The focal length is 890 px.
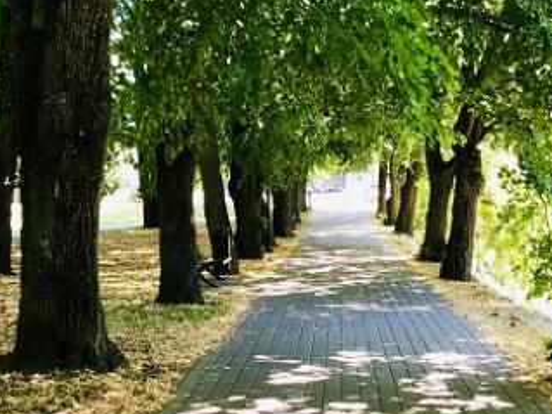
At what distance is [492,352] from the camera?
10.7m

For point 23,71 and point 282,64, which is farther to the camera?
point 282,64

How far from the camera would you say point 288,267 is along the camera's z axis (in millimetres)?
22222

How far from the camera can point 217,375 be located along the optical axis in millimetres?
9344

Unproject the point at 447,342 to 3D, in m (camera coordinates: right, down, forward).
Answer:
(2.24, 1.77, 11.49)

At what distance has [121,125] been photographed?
17252 millimetres

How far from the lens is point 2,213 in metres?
19.0

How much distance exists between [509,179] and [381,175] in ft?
108

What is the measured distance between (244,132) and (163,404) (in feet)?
40.5

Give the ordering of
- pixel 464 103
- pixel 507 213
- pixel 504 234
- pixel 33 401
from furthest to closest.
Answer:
1. pixel 504 234
2. pixel 507 213
3. pixel 464 103
4. pixel 33 401

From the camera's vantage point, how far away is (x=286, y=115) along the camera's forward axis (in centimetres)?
1640

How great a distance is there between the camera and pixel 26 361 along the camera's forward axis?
30.3 feet

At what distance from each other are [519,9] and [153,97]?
16.6 feet

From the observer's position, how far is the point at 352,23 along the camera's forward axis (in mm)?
9387

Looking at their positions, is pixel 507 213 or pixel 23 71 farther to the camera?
pixel 507 213

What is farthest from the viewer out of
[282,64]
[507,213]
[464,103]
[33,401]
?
[507,213]

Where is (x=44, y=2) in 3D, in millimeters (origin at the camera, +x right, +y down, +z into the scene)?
(-2255, -1994, 8984)

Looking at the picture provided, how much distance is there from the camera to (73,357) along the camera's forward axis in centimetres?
923

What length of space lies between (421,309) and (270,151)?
244 inches

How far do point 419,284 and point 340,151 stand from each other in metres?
11.7

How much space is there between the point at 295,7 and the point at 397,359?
13.5 ft

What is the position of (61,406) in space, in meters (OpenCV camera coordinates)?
(-1.87, 1.74, 7.92)

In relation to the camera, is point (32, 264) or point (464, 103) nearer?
point (32, 264)
